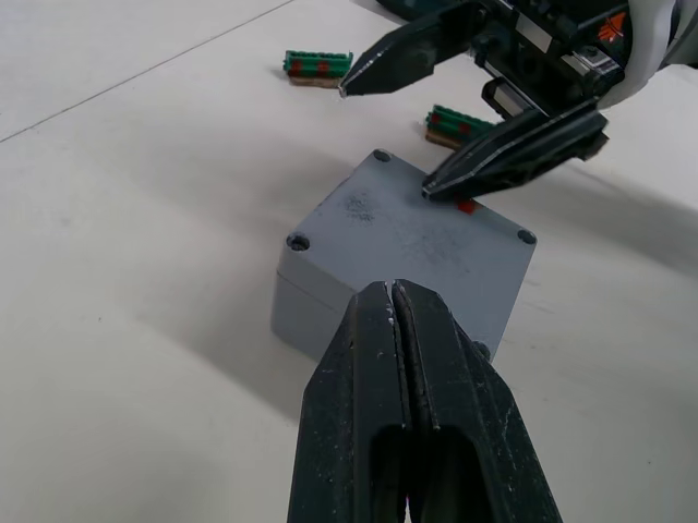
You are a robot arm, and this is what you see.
<question>nearer the camera? the spot at (256, 351) or the spot at (485, 398)</question>
<answer>the spot at (485, 398)</answer>
<question>Of the spot at (435, 220) and the spot at (77, 219), which sits deeper in the scene?</question>
<answer>the spot at (77, 219)</answer>
<question>So how far is the spot at (435, 220) from the spot at (185, 67)?</question>
<answer>24.1 centimetres</answer>
<question>Tell me which of the spot at (185, 67) and the spot at (472, 270) is more distant from the lens.</question>
<answer>the spot at (185, 67)</answer>
<question>In this picture, how far from the camera is the spot at (160, 284)?</question>
<answer>19.1 centimetres</answer>
<question>In three-dimensional space, how far apart are the spot at (485, 398) and the spot at (472, 270)?</question>
<answer>9.8 centimetres</answer>
